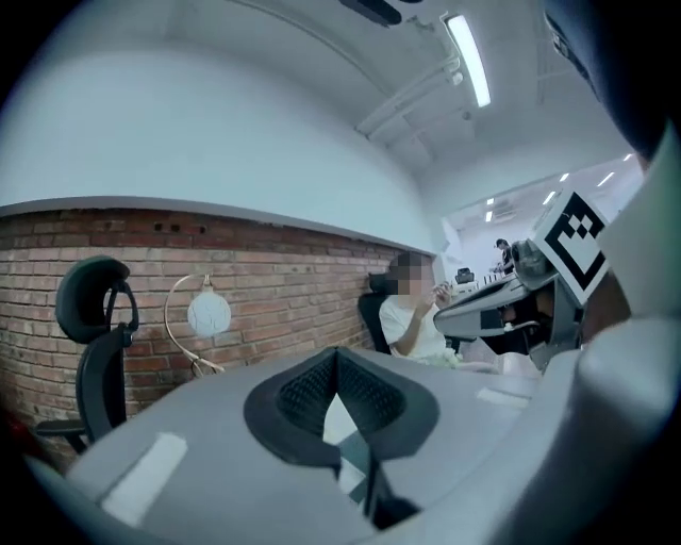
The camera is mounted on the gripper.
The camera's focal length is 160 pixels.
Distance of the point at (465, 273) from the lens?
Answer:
The range from the camera to the point at (465, 273) is 3.43 metres.
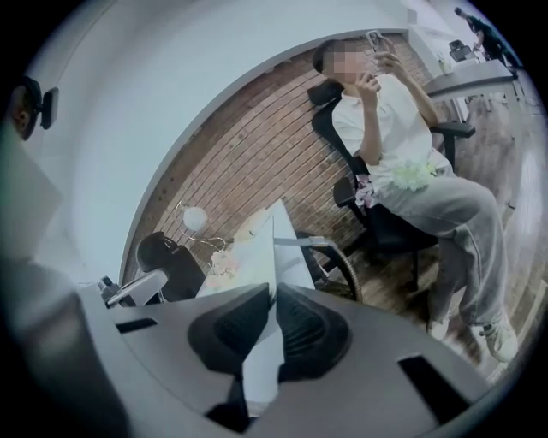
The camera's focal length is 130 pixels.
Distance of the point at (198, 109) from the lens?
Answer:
The range from the camera to the point at (198, 109) is 0.51 metres.
